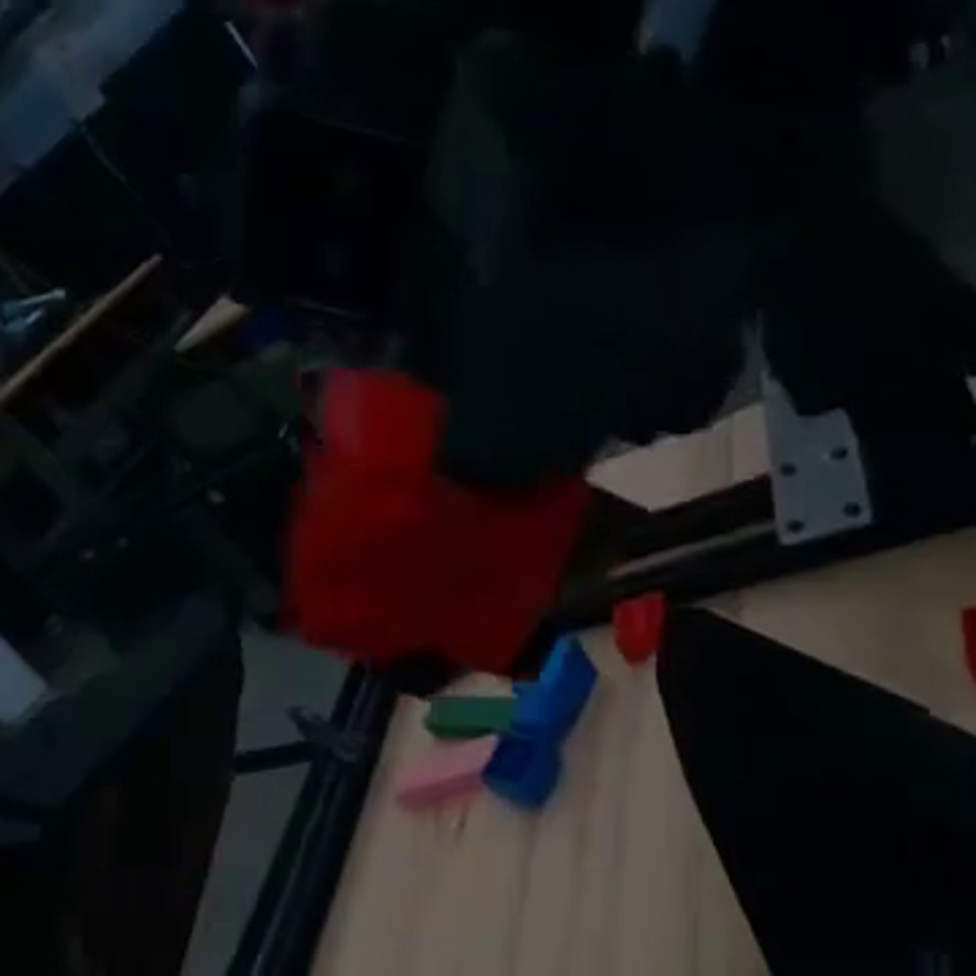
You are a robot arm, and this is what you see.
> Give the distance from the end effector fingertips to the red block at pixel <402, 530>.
0.018 metres
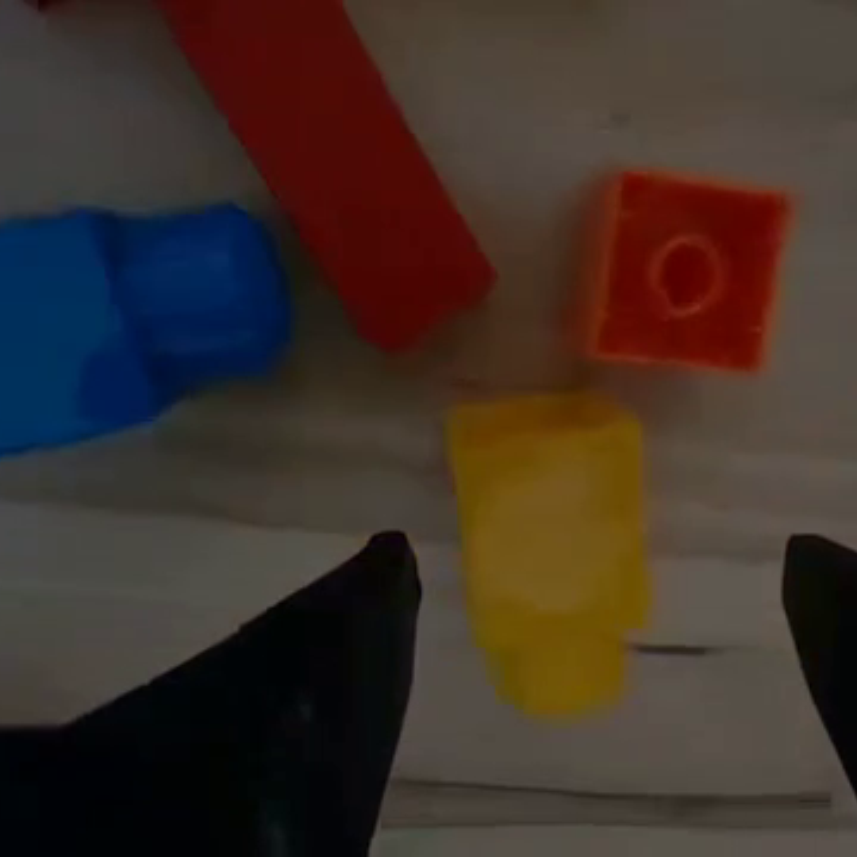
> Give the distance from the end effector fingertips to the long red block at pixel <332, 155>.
0.081 metres
